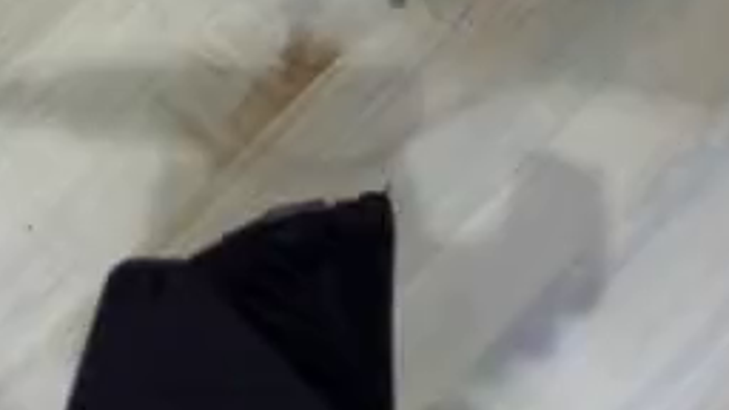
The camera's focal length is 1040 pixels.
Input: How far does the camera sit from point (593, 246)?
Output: Roughly 46.3 cm from the viewpoint.
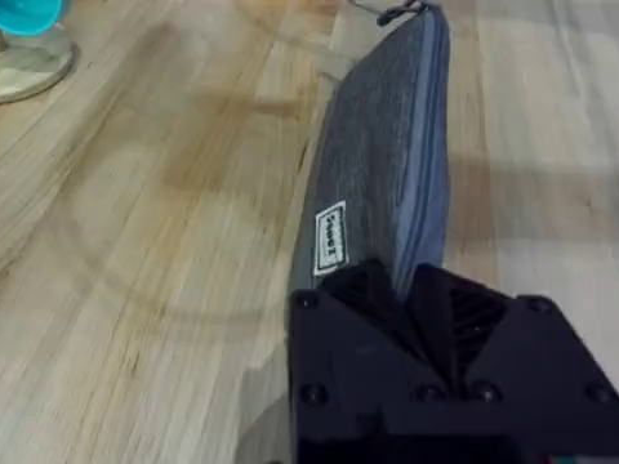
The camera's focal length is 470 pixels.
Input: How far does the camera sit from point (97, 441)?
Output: Roughly 20.4 cm from the viewpoint.
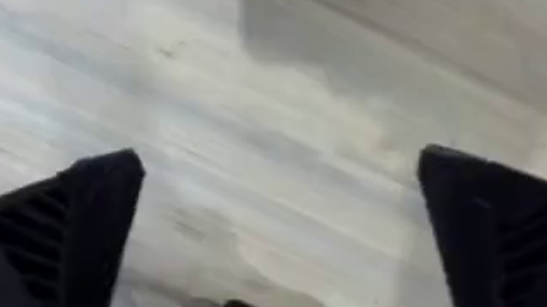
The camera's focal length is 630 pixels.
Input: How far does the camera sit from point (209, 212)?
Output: Roughly 47.1 cm from the viewpoint.
